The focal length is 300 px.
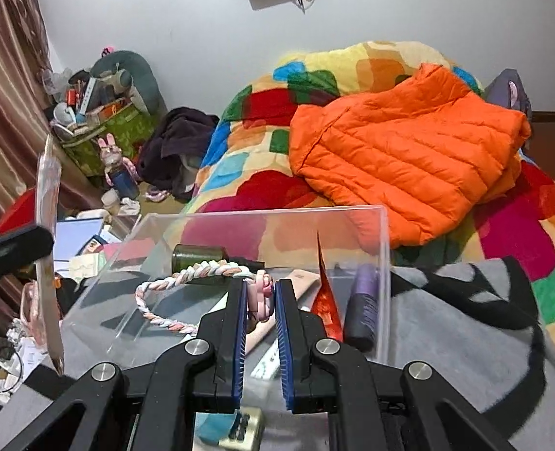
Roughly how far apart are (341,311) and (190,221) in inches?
6.95

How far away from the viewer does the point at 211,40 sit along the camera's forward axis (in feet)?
4.82

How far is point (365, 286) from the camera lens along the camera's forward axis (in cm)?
24.4

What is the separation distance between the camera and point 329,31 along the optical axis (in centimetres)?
135.7

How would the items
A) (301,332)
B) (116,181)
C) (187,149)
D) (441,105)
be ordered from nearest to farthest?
(301,332) → (441,105) → (187,149) → (116,181)

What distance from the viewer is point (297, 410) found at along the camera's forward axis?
7.0 centimetres

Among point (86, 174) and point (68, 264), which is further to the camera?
point (86, 174)

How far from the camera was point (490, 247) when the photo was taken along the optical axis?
0.39 metres

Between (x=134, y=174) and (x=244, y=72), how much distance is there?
0.91 meters

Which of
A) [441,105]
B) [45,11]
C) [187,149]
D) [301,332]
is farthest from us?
[45,11]

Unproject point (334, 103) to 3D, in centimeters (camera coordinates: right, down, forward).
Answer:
(12.6, -26.1, 60.3)

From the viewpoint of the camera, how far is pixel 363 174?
0.49 metres

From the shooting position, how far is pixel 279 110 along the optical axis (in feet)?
2.52

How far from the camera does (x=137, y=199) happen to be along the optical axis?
1.11 metres

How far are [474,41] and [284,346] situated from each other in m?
1.89

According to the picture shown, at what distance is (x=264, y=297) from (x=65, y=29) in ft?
7.86

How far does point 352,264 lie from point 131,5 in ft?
6.44

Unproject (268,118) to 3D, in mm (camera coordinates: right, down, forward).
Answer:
(-22, -285, 771)

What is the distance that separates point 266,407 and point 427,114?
57.0cm

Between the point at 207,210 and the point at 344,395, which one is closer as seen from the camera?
the point at 344,395

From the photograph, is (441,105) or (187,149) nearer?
(441,105)

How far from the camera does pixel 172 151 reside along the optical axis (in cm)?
93.2

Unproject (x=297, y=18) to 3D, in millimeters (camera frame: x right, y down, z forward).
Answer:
(126, -1099, 1327)
